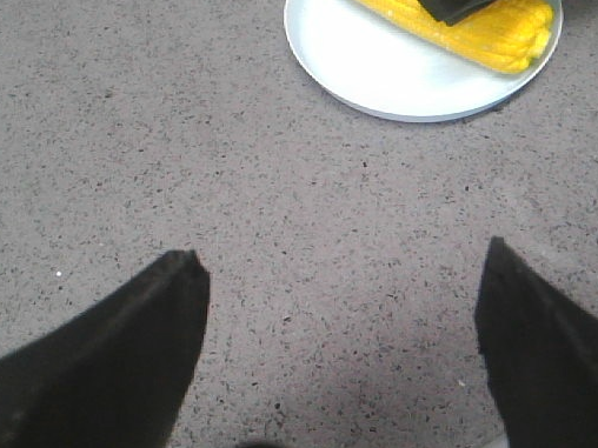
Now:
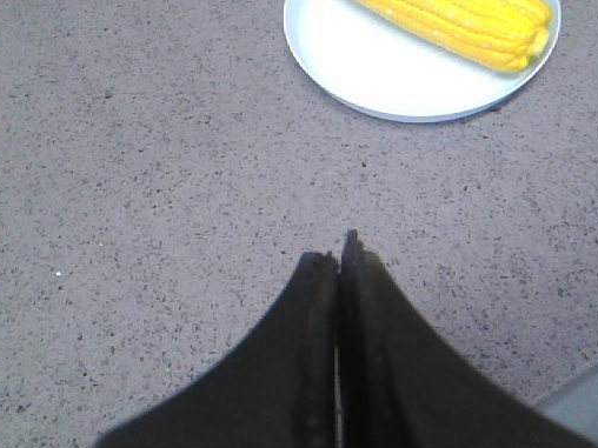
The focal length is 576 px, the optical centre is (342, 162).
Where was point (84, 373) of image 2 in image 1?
hidden
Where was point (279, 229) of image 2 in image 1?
[280, 230]
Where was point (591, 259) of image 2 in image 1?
[593, 259]
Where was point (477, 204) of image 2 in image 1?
[478, 204]
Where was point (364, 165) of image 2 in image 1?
[365, 165]
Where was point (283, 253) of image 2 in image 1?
[284, 253]
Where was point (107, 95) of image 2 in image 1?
[108, 95]
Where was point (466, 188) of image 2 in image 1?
[468, 188]
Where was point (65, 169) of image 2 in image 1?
[65, 169]
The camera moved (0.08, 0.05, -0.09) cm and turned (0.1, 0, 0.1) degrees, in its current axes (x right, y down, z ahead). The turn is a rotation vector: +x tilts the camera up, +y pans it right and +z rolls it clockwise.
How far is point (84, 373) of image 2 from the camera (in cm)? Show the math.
Match in image 1: hidden, so can't triangulate
Depth by eye ≈ 29.7 cm
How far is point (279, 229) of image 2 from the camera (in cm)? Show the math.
Match in image 1: (280, 230)
Lens distortion: small
Without the rotation = (280, 230) rotated by (-0.1, 0, -0.1) degrees = (280, 231)
Parallax in y = 231 − 229 = 2 px, too small to triangulate
Depth by eye ≈ 33.3 cm
